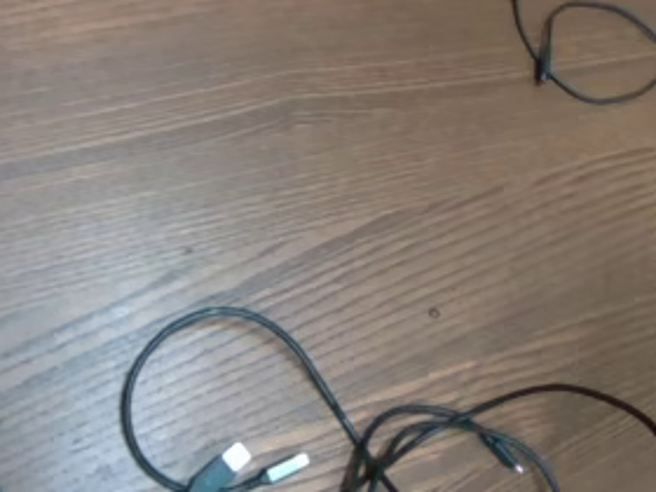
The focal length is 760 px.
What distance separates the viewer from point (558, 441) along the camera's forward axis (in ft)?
1.819

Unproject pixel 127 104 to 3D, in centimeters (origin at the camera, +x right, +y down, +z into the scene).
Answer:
(-13.4, -9.5, 51.9)

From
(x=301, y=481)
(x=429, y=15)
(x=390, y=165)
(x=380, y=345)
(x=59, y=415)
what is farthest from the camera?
(x=429, y=15)

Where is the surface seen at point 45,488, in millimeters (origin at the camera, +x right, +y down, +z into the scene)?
(-159, 137, 433)

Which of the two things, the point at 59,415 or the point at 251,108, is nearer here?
the point at 59,415

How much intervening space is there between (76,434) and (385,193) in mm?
269

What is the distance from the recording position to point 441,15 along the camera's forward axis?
2.088ft

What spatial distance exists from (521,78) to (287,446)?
0.368 meters

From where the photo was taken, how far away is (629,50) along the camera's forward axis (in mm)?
702

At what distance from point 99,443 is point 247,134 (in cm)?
22.9

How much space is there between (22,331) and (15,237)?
58 mm

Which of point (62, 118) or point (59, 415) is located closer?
point (59, 415)

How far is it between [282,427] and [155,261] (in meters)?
0.134

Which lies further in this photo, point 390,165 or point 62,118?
point 390,165

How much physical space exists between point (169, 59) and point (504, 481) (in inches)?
14.91

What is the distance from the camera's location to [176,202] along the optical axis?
51.0 cm

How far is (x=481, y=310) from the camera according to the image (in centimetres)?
56.5

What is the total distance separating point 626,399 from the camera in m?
0.586

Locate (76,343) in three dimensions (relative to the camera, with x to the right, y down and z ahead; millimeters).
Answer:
(-151, 59, 462)

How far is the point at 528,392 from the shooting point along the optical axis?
55.7 cm

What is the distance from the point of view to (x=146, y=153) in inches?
20.19

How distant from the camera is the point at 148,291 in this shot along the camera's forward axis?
1.596ft

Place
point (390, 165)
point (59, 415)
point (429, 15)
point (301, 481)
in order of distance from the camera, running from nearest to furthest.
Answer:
1. point (59, 415)
2. point (301, 481)
3. point (390, 165)
4. point (429, 15)
